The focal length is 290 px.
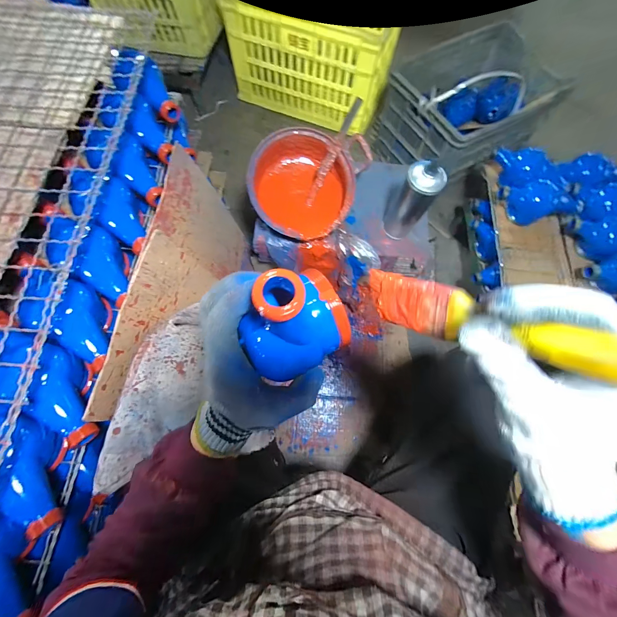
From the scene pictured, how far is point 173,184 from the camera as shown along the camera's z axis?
18.22 inches

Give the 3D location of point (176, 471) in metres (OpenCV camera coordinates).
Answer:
(-0.125, 0.156, 0.278)

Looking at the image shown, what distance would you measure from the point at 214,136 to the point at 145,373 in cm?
102.1

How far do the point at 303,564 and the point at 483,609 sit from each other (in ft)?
0.746

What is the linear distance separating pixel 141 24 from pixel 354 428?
1.361 metres

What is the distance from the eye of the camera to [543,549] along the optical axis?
223 millimetres

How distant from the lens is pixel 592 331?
0.450 feet

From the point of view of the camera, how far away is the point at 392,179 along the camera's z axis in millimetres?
659

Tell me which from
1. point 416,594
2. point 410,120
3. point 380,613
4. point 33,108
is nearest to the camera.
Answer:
point 380,613

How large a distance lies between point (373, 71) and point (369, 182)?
45.2 cm

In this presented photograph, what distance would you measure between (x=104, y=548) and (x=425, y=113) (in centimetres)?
104.2

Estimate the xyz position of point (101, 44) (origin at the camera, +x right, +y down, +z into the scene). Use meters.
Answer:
(-0.335, -0.427, 0.472)

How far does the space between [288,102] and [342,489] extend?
4.001ft

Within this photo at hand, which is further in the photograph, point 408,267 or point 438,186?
point 408,267

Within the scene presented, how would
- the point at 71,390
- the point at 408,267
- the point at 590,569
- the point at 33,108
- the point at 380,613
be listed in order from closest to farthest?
the point at 590,569 < the point at 380,613 < the point at 71,390 < the point at 33,108 < the point at 408,267

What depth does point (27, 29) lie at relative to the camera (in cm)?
47.7

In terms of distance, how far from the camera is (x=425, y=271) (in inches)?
36.12

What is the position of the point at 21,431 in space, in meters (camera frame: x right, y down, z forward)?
(-0.325, 0.140, 0.330)

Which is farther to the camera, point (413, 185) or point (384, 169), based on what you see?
point (384, 169)

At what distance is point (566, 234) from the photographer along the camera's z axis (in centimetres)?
72.8

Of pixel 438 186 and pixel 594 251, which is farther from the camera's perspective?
pixel 594 251

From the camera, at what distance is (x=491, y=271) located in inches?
28.81

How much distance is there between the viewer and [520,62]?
0.952 metres
